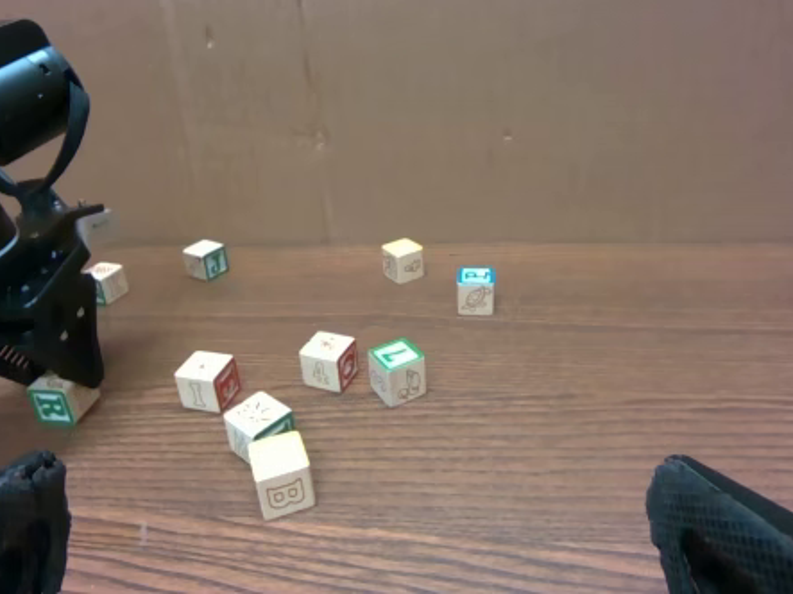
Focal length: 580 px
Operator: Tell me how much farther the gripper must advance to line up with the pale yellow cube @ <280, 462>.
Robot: approx. 168 mm
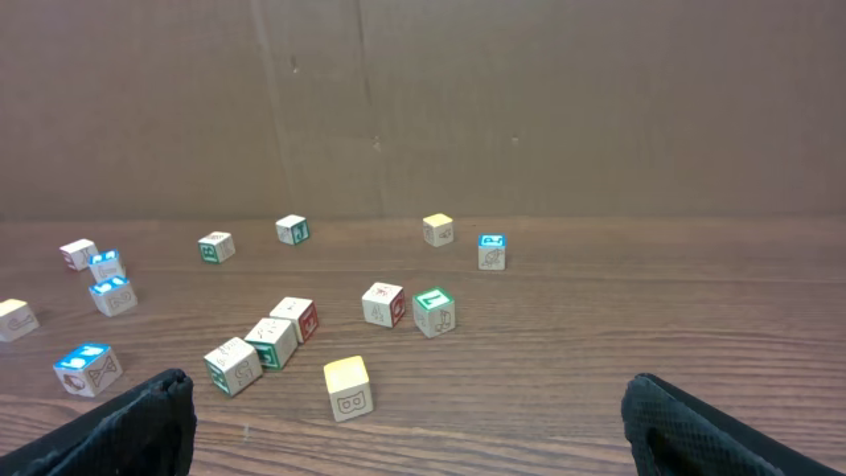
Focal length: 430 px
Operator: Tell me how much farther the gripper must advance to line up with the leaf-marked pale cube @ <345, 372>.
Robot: approx. 176 mm
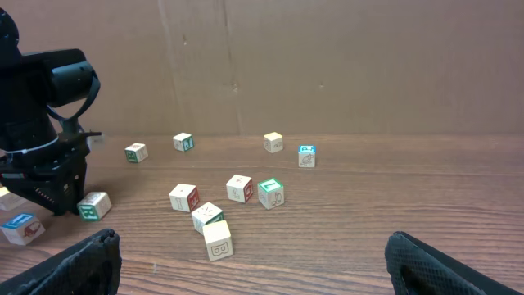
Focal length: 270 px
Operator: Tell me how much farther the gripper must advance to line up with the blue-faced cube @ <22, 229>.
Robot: approx. 205 mm
